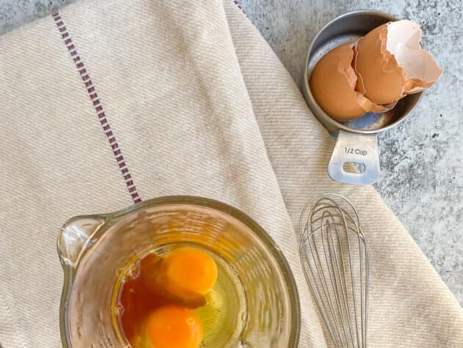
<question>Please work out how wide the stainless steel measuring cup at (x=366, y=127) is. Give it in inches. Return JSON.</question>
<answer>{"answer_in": 2.7}</answer>
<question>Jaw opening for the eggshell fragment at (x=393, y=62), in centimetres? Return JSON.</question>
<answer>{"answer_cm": 4.5}</answer>
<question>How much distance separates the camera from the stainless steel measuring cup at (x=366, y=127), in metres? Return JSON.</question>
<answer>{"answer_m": 0.611}</answer>
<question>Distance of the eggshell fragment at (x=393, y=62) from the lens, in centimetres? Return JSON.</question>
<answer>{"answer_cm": 56.0}</answer>
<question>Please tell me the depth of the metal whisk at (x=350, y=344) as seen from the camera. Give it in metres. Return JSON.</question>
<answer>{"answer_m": 0.615}</answer>
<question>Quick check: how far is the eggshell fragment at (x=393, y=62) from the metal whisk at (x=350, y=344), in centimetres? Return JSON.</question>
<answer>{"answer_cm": 17.6}</answer>
